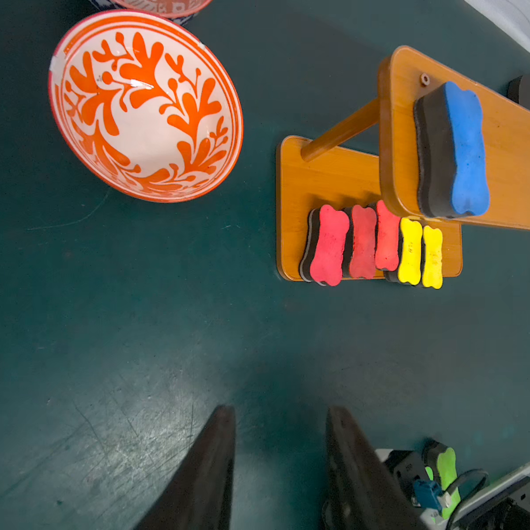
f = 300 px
The gap from the gripper tips to the orange-patterned bowl seen at (146, 109) is around 22.7 centimetres.
Measured sideways from the fingers, the position of the blue eraser seen at (447, 111) is 9.2 centimetres right.
For the jaws to point directly at the blue eraser seen at (447, 111), the camera frame direction is up.
